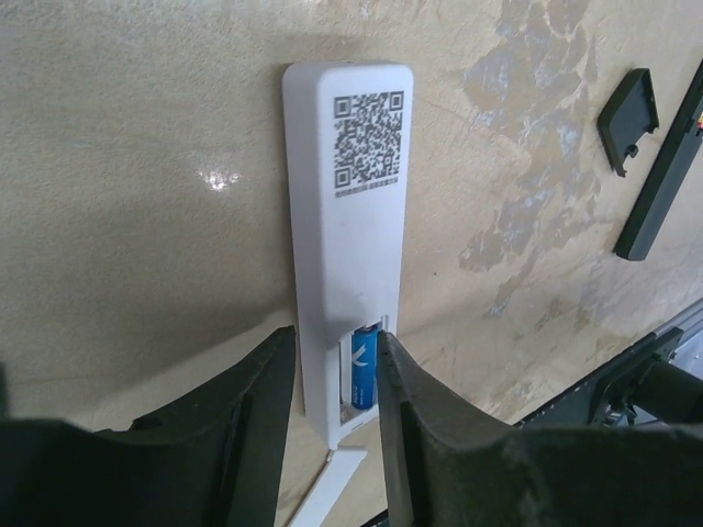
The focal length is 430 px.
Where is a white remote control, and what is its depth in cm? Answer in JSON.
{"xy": [352, 220], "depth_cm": 13.3}
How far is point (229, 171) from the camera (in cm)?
12.6
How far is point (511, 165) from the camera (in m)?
0.205
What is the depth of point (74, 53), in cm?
9.4
